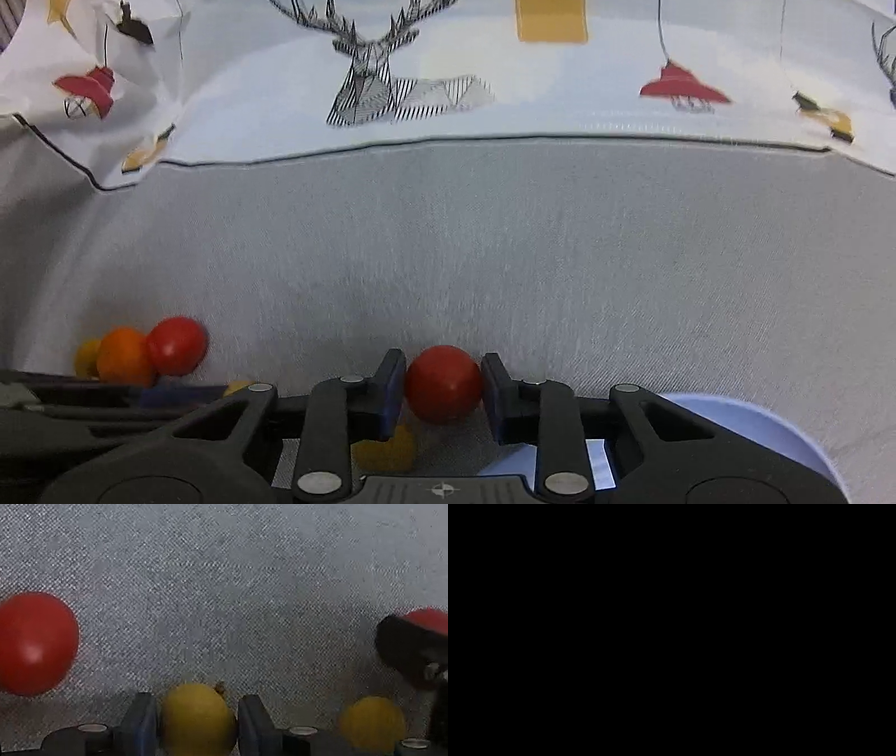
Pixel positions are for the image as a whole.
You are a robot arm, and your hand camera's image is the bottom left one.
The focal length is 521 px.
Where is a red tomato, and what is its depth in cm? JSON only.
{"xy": [29, 640], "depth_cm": 14.5}
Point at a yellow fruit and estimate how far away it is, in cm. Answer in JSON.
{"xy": [197, 739], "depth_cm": 13.8}
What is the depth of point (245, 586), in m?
0.198
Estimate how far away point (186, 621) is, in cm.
18.6
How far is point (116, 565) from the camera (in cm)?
18.7
